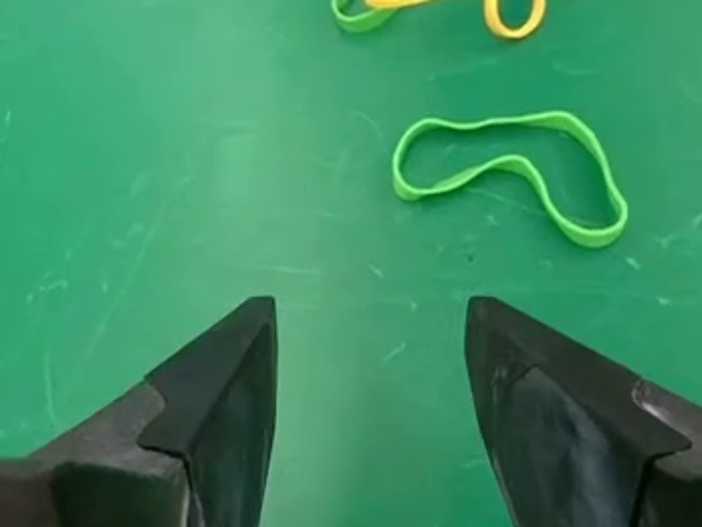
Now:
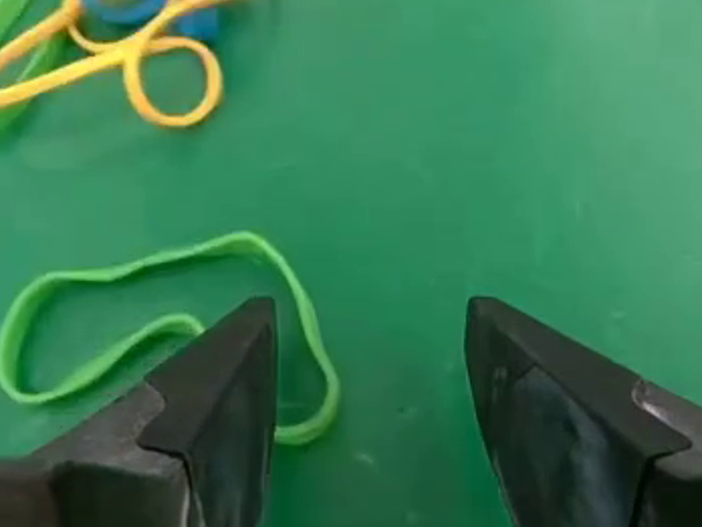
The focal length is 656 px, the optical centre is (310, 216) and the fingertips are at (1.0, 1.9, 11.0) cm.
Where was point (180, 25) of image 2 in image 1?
out of view
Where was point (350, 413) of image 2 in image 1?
[627, 234]
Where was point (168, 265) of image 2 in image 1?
[505, 126]
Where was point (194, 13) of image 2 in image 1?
out of view
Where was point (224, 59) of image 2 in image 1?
out of view
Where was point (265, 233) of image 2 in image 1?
[576, 113]
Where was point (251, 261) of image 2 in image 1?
[557, 133]
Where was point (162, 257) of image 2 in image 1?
[503, 120]
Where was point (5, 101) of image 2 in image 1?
[392, 4]
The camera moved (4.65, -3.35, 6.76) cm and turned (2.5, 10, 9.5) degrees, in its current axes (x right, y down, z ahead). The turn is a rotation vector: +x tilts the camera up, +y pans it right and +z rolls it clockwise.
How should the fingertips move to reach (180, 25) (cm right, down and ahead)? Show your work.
Same point in image 1: out of view, so can't triangulate
Depth by eye: about 15.1 cm
Right of the camera = (x - centre x) * depth / focal length = (180 - 310) * 15.1 / 656 = -3.0 cm
Down from the camera = (y - centre y) * depth / focal length = (25 - 216) * 15.1 / 656 = -4.4 cm
Offset = (right, down, depth) - fingertips = (-3.0, -4.4, 15.1) - (1.0, 1.9, 11.0) = (-4.0, -6.3, 4.1) cm
Between the fingers? no
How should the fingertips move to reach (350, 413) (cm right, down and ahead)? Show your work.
Same point in image 1: (627, 234)
Lens distortion: small
With the camera's turn undone = (627, 234) rotated by (-2.5, -10, -9.5) degrees = (497, 220)
Shift in y = 220 - 413 = -193 px
Pixels from centre = 220 - 216 = 4 px
Depth = (focal length * move down - pixels from centre * move ahead) / shift = (656 * (-3.35) - 4 * 6.76) / (-193) = (-2197.6 - 27.04) / (-193) = -2224.64 / (-193) = 11.5 cm
Right of the camera = (x - centre x) * depth / focal length = (350 - 310) * 11.5 / 656 = 0.7 cm
Down from the camera = (y - centre y) * depth / focal length = (413 - 216) * 11.5 / 656 = 3.5 cm
Offset = (right, down, depth) - fingertips = (0.7, 3.5, 11.5) - (1.0, 1.9, 11.0) = (-0.3, 1.6, 0.5) cm
Between the fingers? maybe
